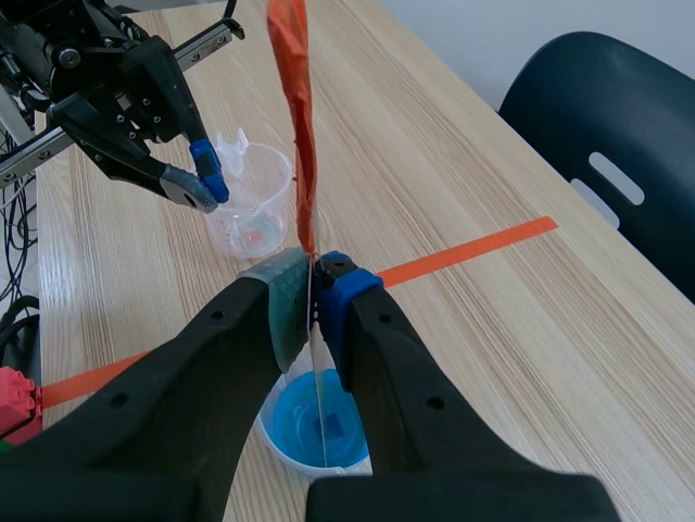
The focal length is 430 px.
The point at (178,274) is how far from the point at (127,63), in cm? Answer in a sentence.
It's about 24.4 cm.
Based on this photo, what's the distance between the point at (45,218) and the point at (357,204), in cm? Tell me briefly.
About 34.5 cm apart.
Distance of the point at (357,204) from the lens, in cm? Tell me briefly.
49.2 cm.
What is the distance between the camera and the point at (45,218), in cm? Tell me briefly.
Around 45.9 cm.
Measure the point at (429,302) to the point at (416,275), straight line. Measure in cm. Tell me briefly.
Straight line: 3.3 cm.
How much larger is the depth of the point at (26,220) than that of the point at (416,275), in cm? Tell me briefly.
78.2 cm behind.
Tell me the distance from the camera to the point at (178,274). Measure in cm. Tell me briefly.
Roughly 42.5 cm from the viewpoint.
